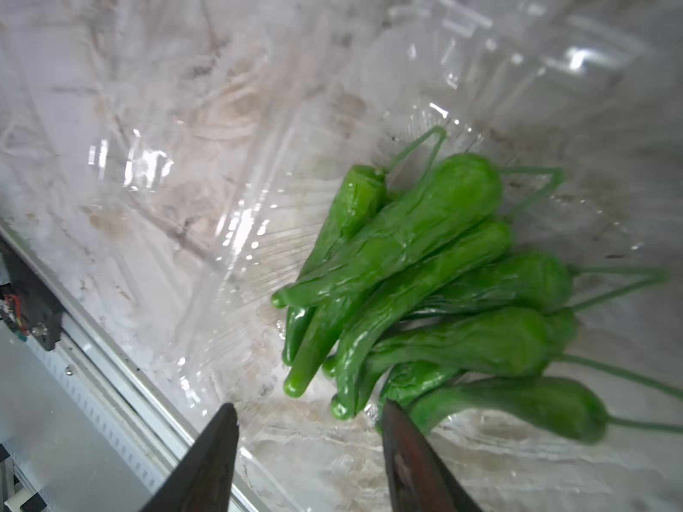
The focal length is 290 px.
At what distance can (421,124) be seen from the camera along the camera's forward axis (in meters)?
0.118

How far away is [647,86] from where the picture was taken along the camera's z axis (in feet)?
0.320

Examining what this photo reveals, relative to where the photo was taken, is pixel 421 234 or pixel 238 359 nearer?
pixel 421 234

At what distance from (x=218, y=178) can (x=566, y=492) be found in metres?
0.219

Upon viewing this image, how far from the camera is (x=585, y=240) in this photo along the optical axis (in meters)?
0.113

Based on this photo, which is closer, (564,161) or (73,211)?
(564,161)

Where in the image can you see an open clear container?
[216, 199]

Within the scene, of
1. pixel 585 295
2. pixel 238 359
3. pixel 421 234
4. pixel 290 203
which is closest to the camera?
pixel 421 234

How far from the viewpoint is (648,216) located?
4.17 inches

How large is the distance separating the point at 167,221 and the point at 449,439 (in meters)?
0.201

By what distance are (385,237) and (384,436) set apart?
0.058 m

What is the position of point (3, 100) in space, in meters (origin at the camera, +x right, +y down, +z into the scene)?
(-0.277, -0.119, 0.204)

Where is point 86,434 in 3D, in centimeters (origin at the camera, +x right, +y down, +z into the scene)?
(-30.4, 19.8, 30.9)

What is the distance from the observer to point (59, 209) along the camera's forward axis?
0.215 m

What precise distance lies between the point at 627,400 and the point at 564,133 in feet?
0.318

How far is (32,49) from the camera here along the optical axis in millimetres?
178

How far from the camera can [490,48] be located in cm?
10.6

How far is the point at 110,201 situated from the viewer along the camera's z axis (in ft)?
0.625
